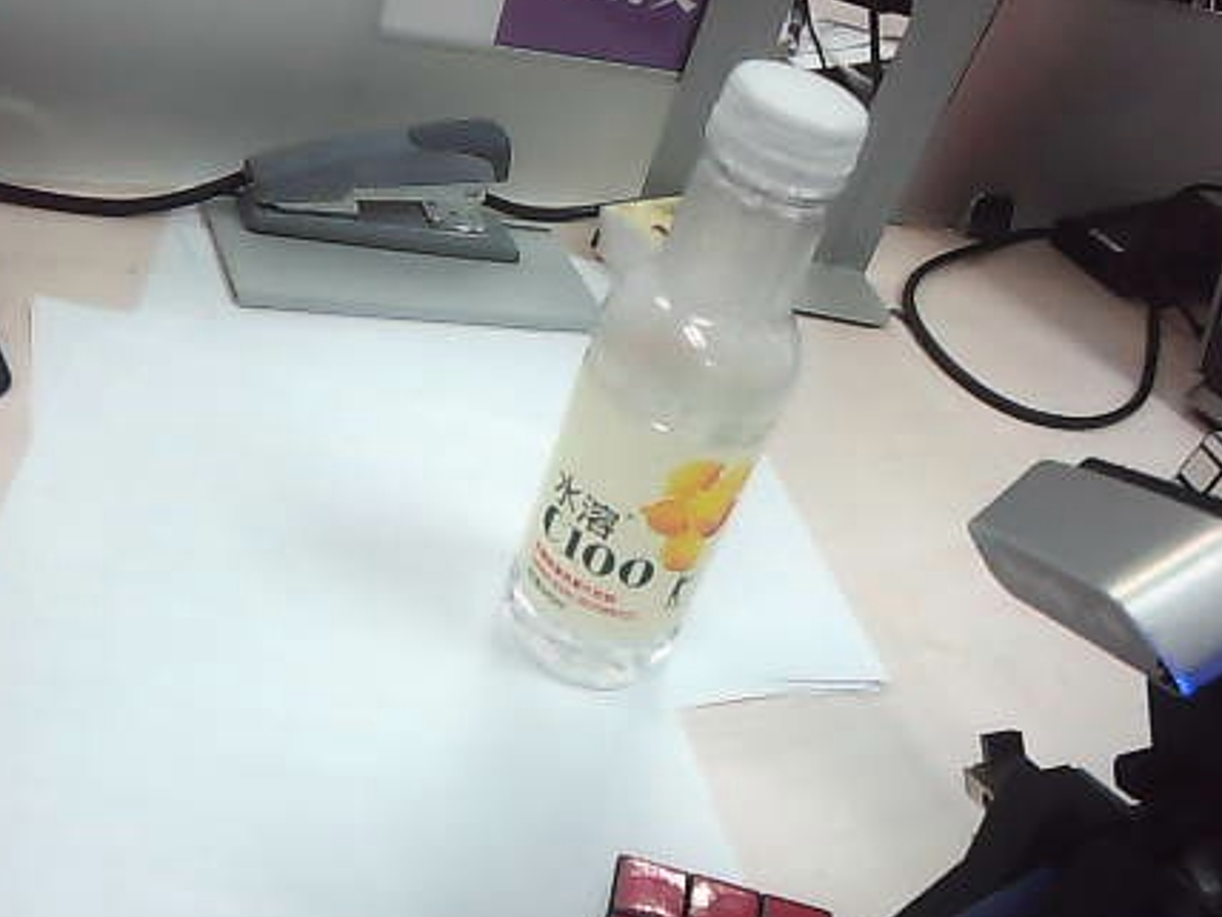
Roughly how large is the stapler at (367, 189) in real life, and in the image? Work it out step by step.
True size: about 11.2 cm
Endpoints: (244, 189), (483, 189)
Apparent size = 483 - 244 = 239 px
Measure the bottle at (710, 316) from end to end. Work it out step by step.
True size: about 20.5 cm
Endpoints: (557, 676), (813, 77)
Apparent size = sqrt((813 - 557)^2 + (676 - 77)^2) = 651 px
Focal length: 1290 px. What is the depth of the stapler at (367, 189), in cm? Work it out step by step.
Depth = focal length * true size / apparent size = 1290 * 11.2 / 239 = 60.5 cm
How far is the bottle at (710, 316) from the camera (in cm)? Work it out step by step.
Depth = focal length * true size / apparent size = 1290 * 20.5 / 651 = 40.6 cm
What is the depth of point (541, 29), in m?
0.623
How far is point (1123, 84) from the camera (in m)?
0.860
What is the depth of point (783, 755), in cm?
45.9
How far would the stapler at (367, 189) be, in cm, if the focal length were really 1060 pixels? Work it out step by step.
Depth = focal length * true size / apparent size = 1060 * 11.2 / 239 = 49.7 cm
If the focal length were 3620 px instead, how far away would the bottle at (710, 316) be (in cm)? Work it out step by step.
Depth = focal length * true size / apparent size = 3620 * 20.5 / 651 = 114.0 cm
